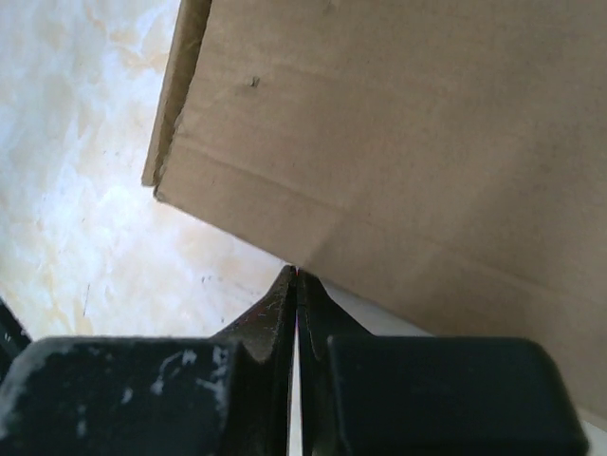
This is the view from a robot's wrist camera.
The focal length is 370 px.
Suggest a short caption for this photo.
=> Dark gripper near a cardboard edge
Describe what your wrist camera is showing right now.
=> A brown piece of cardboard, perhaps part of a box, fills the upper right of the view and rests above a pale, mottled surface. Your two dark gripper fingers reach in from the bottom, with their tips close together near the cardboard's lower edge. The left finger has some whitish scuff marks on it.
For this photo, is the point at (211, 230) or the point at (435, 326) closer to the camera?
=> point at (435, 326)
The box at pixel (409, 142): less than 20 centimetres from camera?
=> yes
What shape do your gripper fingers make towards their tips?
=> A tapered point
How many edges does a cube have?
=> A cube has twelve edges.
